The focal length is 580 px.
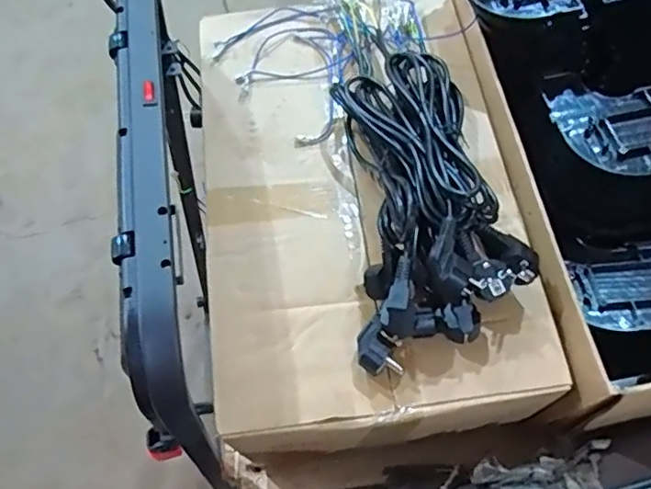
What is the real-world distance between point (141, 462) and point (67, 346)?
396 millimetres

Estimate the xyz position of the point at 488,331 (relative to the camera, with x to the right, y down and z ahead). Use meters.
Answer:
(0.161, 0.086, 0.572)

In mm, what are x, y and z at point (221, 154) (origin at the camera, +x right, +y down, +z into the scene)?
(-121, -104, 677)

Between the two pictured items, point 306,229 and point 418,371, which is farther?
point 306,229

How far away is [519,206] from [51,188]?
1577 mm

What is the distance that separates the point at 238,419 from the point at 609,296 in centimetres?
40.7

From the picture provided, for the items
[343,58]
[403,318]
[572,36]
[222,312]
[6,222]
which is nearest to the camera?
[403,318]

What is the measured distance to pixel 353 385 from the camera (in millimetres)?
558

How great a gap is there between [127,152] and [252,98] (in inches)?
9.09

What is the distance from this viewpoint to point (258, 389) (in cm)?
56.0

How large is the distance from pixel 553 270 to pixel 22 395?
1.500 meters

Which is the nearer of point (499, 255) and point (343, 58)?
point (499, 255)

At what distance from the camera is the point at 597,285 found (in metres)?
0.632

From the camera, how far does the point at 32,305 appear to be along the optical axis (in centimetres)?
163.2

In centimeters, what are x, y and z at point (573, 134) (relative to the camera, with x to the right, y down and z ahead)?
(27.3, -12.1, 63.9)

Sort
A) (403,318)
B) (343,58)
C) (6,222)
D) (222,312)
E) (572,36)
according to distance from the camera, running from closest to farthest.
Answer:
1. (403,318)
2. (222,312)
3. (572,36)
4. (343,58)
5. (6,222)

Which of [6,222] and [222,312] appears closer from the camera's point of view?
[222,312]

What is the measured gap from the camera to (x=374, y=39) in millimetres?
743

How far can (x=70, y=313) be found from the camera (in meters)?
1.608

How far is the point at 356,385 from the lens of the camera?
55.8cm

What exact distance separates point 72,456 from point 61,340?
0.308m

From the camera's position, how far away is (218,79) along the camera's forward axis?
0.733m

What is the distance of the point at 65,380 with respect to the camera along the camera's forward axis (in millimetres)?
1566
